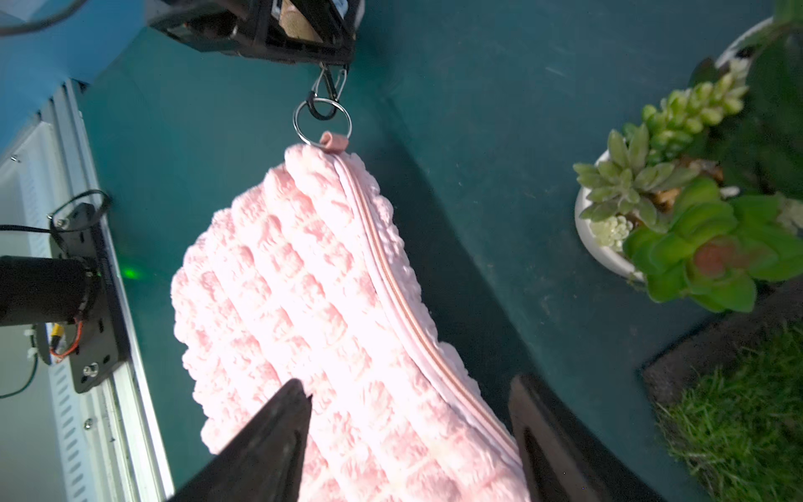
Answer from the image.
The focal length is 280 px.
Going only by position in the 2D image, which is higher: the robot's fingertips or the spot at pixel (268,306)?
the spot at pixel (268,306)
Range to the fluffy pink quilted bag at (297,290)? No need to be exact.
around 7 inches
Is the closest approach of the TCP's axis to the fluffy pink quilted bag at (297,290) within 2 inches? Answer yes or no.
no
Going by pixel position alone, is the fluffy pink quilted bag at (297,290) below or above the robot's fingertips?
above
